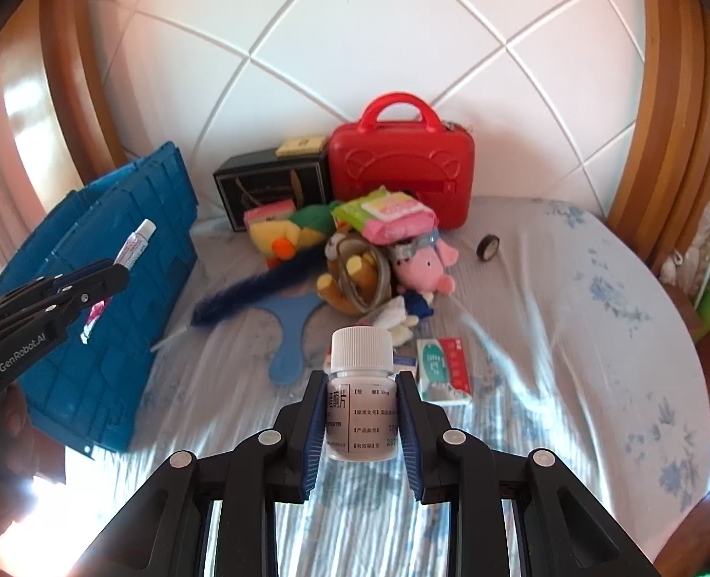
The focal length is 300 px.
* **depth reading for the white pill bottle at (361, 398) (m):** 0.103
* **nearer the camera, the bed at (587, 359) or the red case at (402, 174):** bed
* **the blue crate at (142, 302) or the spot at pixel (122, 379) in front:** spot at pixel (122, 379)
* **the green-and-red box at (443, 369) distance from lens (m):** 0.409
